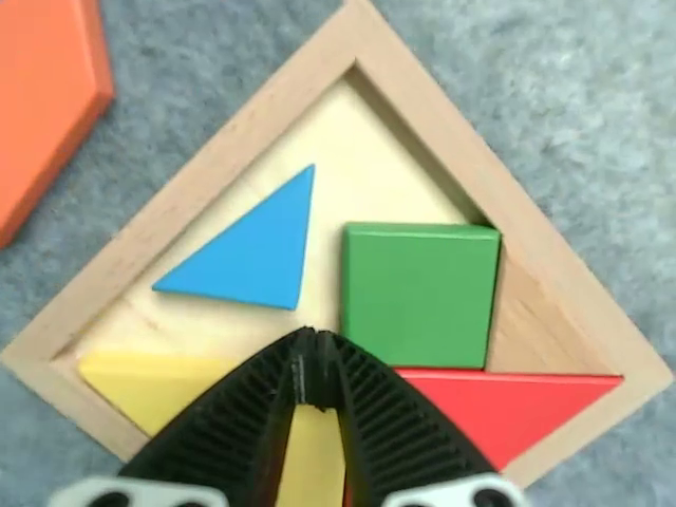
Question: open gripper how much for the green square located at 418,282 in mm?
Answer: 35

